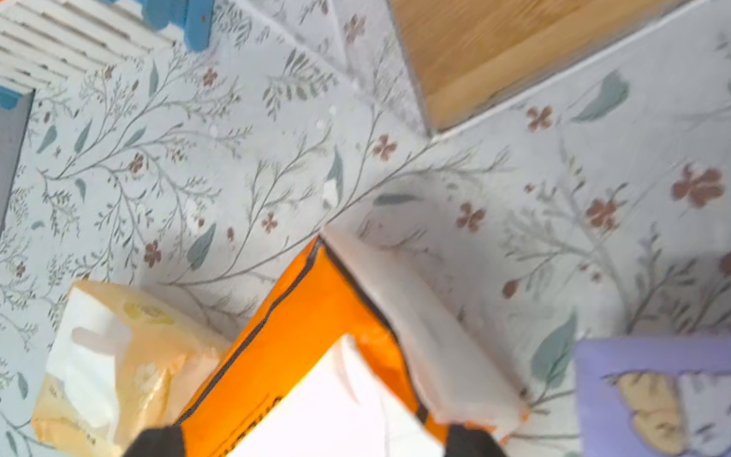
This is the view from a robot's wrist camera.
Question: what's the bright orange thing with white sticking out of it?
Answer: it looks like an open pack of white tissues or wipes.

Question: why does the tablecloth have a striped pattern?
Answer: it's actually patterned with flowers and leafy branches, not stripes.

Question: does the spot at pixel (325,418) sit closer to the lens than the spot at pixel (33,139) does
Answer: Yes.

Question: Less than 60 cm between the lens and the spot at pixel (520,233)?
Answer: Yes.

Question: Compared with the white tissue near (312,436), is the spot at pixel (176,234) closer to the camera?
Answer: No.

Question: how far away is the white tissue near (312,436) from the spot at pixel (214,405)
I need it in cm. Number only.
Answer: 5.5

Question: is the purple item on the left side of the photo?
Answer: no, it's over on the right side, near the bottom.

